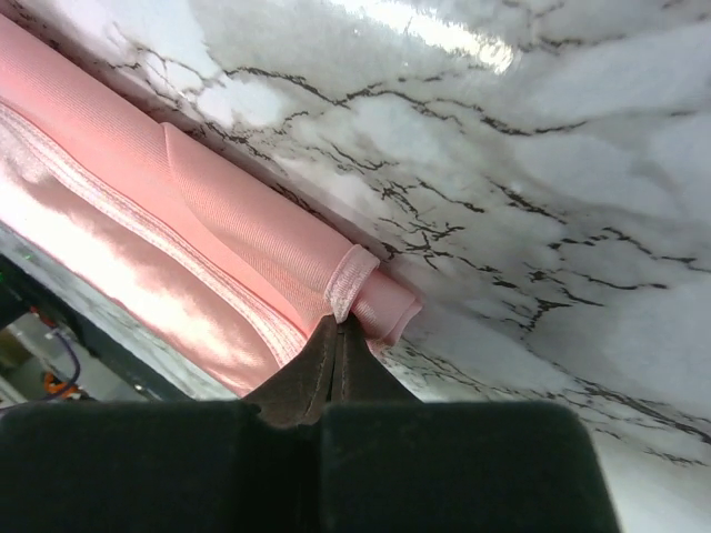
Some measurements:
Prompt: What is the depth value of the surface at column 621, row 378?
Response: In this image, the depth of the surface at column 621, row 378 is roughly 10.4 centimeters.

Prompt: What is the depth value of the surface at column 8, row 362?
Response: In this image, the depth of the surface at column 8, row 362 is roughly 222.9 centimeters.

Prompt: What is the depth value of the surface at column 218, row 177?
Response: In this image, the depth of the surface at column 218, row 177 is roughly 13.0 centimeters.

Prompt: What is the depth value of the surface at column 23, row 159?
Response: In this image, the depth of the surface at column 23, row 159 is roughly 19.6 centimeters.

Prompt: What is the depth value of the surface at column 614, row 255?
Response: In this image, the depth of the surface at column 614, row 255 is roughly 8.6 centimeters.

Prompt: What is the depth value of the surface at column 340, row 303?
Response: In this image, the depth of the surface at column 340, row 303 is roughly 12.4 centimeters.

